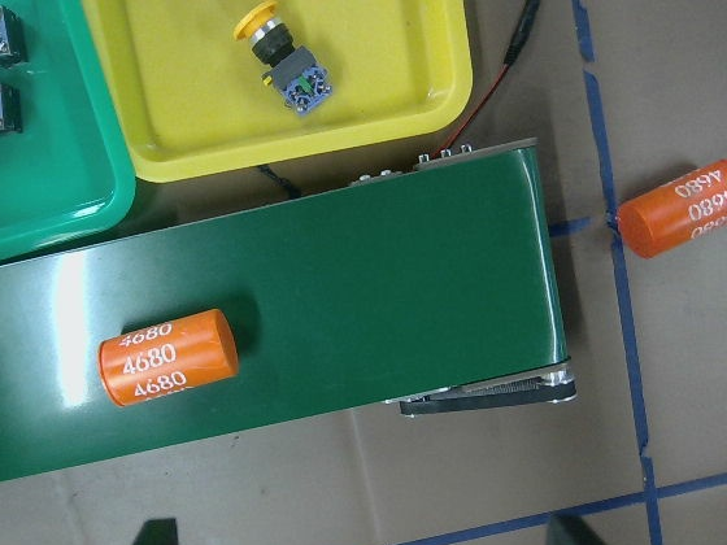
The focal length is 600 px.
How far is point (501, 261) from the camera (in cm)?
40.2
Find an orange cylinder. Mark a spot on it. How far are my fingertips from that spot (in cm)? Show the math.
Where the fingertips would meet: at (360, 532), depth ≈ 16.0 cm
Orange cylinder: at (177, 356), depth ≈ 38.8 cm
Ahead = object depth − fingertip depth = 38.8 − 16.0 = 22.8 cm
Right of the fingertips ≈ -10.3 cm
Down from the fingertips ≈ -2.8 cm
Distance = √(ahead² + right² + down²) = √(22.8² + (-10.3)² + (-2.8)²) = 25.2 cm
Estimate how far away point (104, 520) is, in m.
0.511
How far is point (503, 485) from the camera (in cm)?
51.1
